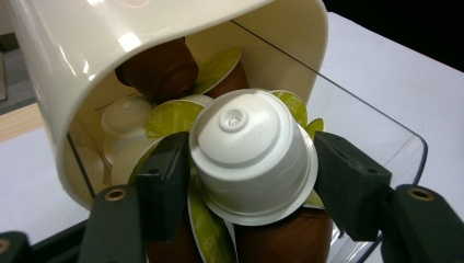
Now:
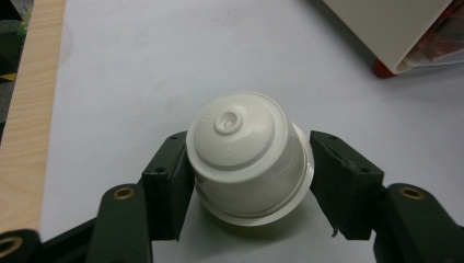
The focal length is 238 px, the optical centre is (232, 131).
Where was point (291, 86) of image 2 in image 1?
out of view
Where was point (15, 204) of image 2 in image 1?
out of view
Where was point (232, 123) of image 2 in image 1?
moved
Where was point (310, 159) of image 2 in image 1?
moved
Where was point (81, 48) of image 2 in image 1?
out of view
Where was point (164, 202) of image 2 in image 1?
on the gripper
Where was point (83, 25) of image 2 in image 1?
out of view
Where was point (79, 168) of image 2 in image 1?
out of view
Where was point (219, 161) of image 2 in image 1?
moved
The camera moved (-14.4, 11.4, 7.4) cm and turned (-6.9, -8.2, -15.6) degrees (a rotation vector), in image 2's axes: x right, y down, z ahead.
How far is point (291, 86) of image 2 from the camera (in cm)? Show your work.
Match in image 1: out of view, so can't triangulate
Depth ≈ 15.6 cm
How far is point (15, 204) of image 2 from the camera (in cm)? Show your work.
Match in image 1: out of view, so can't triangulate
Depth ≈ 12.7 cm
